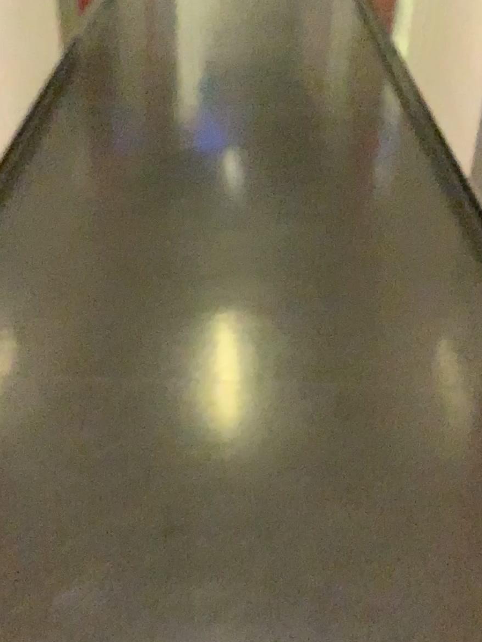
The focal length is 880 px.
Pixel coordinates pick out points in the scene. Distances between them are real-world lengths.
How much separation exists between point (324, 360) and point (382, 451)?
336 mm

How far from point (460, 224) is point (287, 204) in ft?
1.80

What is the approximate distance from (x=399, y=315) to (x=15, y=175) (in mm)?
1439

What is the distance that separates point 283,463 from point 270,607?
0.36 metres

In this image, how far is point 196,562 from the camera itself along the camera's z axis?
5.08 ft

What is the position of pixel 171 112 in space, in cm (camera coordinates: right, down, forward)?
(-28, -84, 353)

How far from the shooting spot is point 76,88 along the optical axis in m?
3.74

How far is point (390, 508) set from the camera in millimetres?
1673

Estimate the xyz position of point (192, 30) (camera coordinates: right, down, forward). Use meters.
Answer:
(-0.25, -1.52, 4.59)

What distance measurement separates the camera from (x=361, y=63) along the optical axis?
4088mm

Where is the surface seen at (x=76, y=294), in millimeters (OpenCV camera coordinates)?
(-429, -69, 2312)

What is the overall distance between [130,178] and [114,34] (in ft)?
5.94

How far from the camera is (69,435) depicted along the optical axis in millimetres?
1833

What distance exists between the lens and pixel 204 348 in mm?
2119

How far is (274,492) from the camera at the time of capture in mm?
1704

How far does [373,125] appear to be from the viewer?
3.46m

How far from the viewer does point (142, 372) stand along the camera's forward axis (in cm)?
203
